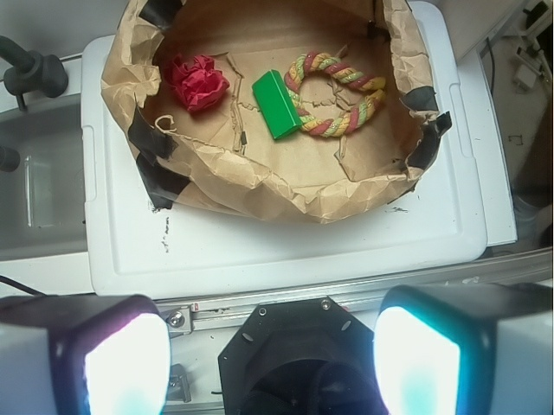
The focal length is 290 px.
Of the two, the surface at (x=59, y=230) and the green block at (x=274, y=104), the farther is the surface at (x=59, y=230).
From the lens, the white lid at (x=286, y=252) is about 11 in away.
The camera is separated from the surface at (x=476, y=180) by 11 in.
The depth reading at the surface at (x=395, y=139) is 11 in.
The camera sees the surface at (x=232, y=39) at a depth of 11 in.
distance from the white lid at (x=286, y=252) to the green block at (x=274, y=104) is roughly 6 in
